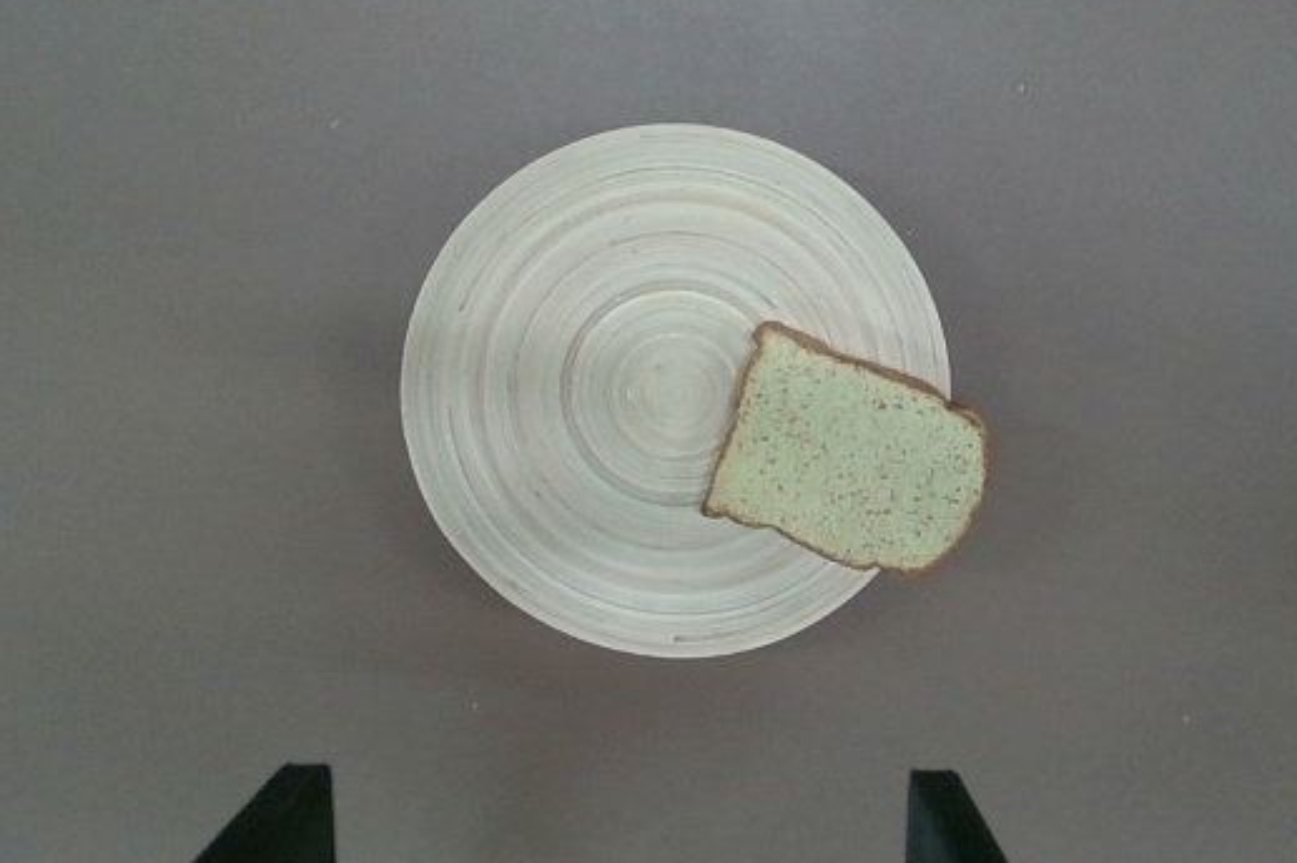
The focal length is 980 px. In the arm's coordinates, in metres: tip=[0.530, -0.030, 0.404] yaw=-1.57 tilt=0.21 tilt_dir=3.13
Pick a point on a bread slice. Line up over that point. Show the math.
Bread slice: at (849, 457)
Going straight down, the gripper lands at: (669, 322)
Offset right in the image ≈ 0.097 m
Offset up in the image ≈ -0.068 m
Image right, in the arm's axes = (cos(yaw), sin(yaw)) = (cos(-1.57), sin(-1.57)) = (0.001, -1.000)
Image up, in the arm's axes = (-sin(yaw), cos(yaw)) = (1.000, 0.001)
Move = offset right · image right + offset up · image up = 0.097 · (0.001, -1.000) + (-0.068) · (1.000, 0.001) = (-0.068, -0.097) m
Goal = tip + move = (0.530, -0.030) + (-0.068, -0.097) = (0.462, -0.127) m
Distance to move = √((-0.068)² + (-0.097)²) = 0.118 m
Lined up before the move (within 0.02 m)? 0.118 ≥ 0.02, so no
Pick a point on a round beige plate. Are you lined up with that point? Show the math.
Round beige plate: at (588, 314)
Going straight down, the gripper lands at: (669, 322)
Offset right in the image ≈ -0.046 m
Offset up in the image ≈ 0.006 m
Image right, in the arm's axes = (cos(yaw), sin(yaw)) = (cos(-1.57), sin(-1.57)) = (0.001, -1.000)
Image up, in the arm's axes = (-sin(yaw), cos(yaw)) = (1.000, 0.001)
Move = offset right · image right + offset up · image up = -0.046 · (0.001, -1.000) + 0.006 · (1.000, 0.001) = (0.006, 0.046) m
Goal = tip + move = (0.530, -0.030) + (0.006, 0.046) = (0.536, 0.016) m
Distance to move = √(0.006² + 0.046²) = 0.046 m
Lined up (within 0.02 m)? 0.046 ≥ 0.02, so no
